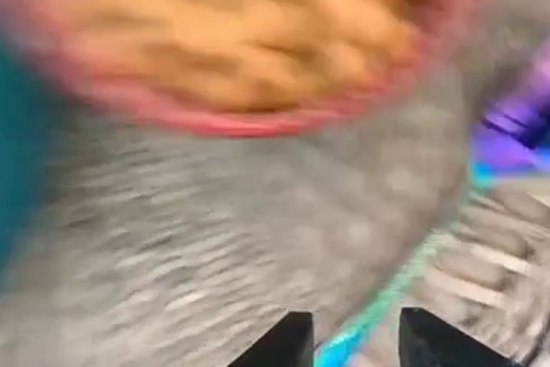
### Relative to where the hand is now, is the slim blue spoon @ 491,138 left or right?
Right.

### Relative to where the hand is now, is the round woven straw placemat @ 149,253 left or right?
Left.

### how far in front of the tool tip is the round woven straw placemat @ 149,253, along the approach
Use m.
About 0.056 metres.

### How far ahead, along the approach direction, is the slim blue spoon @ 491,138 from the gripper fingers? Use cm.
About 5.5 centimetres.

